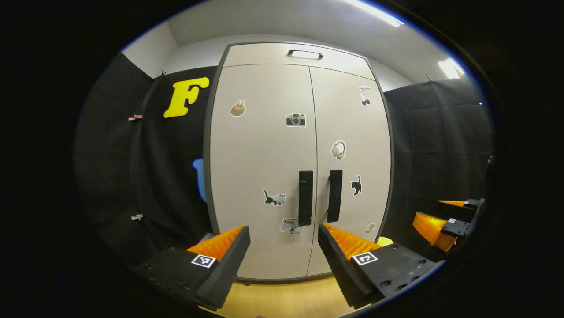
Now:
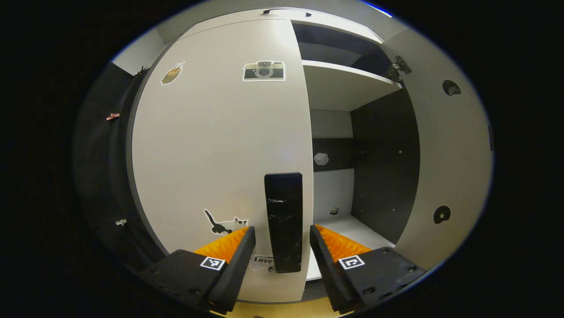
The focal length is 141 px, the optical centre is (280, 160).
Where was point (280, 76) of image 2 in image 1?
[303, 124]
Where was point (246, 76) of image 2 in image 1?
[287, 123]
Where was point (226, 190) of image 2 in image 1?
[277, 178]
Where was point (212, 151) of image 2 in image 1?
[272, 159]
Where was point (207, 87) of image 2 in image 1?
[266, 126]
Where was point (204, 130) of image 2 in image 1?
[267, 149]
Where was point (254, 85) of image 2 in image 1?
[291, 129]
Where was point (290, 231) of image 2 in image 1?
[306, 195]
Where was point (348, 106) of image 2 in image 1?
hidden
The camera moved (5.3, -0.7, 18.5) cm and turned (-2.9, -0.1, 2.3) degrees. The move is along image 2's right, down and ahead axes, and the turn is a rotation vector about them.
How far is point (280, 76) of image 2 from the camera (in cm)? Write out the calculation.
In image 1: (303, 124)
Lens distortion: too large to triangulate
Depth ~ 13.7 cm
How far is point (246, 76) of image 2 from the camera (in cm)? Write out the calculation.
In image 1: (287, 123)
Lens distortion: too large to triangulate
Depth ~ 13.5 cm
